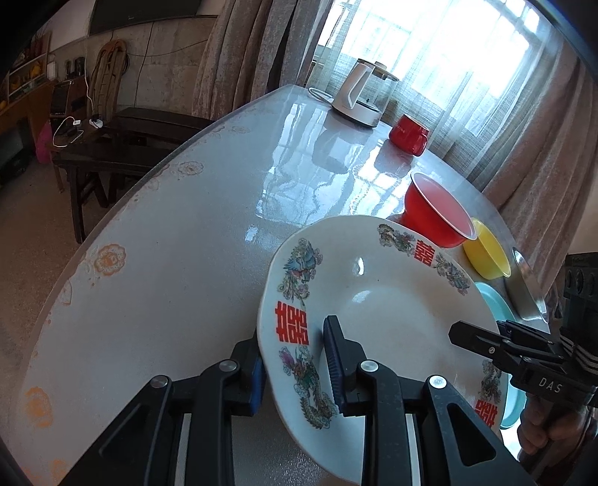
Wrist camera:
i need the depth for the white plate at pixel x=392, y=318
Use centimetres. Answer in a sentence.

From the lens, the white plate at pixel x=392, y=318 is about 16.0 centimetres away.

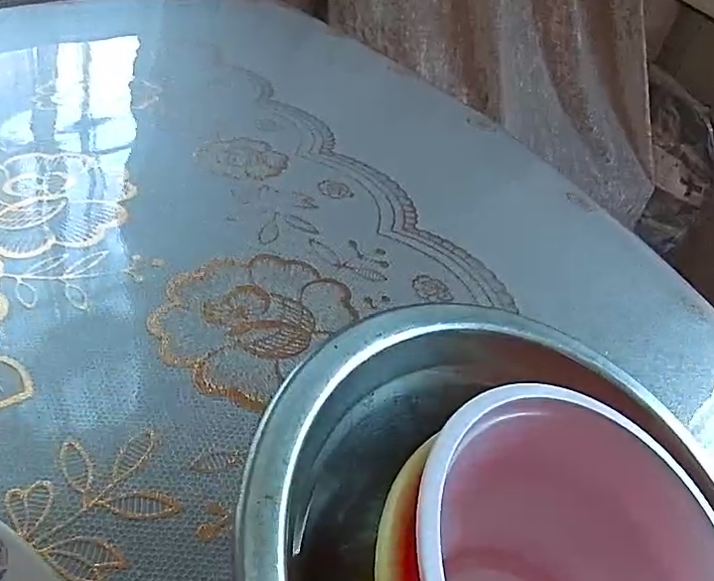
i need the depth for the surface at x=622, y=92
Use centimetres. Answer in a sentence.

From the lens, the surface at x=622, y=92 is about 126.9 centimetres away.

